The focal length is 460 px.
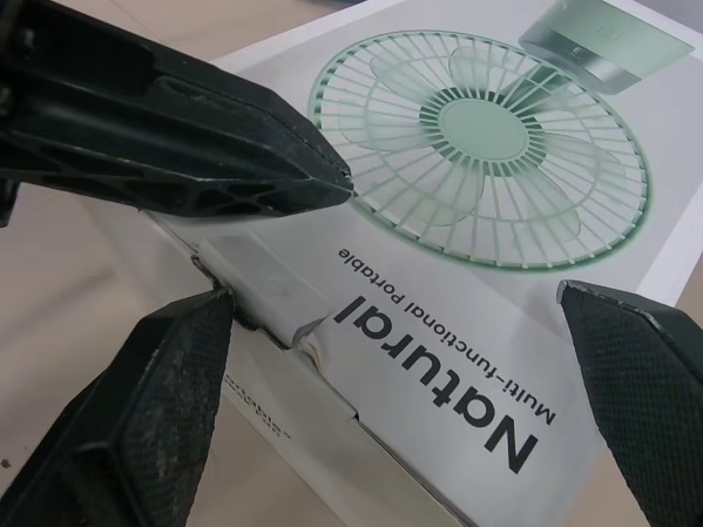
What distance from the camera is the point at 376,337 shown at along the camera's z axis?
4.00 inches

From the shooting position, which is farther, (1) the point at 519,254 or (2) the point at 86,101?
(1) the point at 519,254

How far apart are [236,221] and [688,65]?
0.647 ft

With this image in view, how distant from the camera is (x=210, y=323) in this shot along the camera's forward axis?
0.089m

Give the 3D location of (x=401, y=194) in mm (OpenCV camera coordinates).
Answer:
(14, -19, 127)

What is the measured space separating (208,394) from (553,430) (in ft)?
0.225

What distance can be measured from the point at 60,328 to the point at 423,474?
0.170 m

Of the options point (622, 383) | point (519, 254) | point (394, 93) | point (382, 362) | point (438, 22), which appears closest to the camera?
point (622, 383)

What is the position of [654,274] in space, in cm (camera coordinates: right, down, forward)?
(8.0, 0.3, 12.0)

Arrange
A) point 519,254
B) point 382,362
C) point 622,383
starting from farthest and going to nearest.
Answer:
1. point 519,254
2. point 382,362
3. point 622,383

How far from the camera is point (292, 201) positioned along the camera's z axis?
0.350ft

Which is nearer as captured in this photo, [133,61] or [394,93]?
[133,61]

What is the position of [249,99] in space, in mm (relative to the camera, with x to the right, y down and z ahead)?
(-21, -34, 97)

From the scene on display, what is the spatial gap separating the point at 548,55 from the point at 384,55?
67 millimetres

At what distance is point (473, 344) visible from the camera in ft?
0.337

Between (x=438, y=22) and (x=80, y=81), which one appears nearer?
(x=80, y=81)

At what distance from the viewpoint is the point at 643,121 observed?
159 millimetres

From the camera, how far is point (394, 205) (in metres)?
0.125

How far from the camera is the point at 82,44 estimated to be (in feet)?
0.273

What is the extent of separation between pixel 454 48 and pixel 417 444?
14.3 cm

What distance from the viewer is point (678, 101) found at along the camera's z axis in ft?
0.556

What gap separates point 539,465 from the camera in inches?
3.45

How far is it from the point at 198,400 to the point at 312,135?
0.064 meters
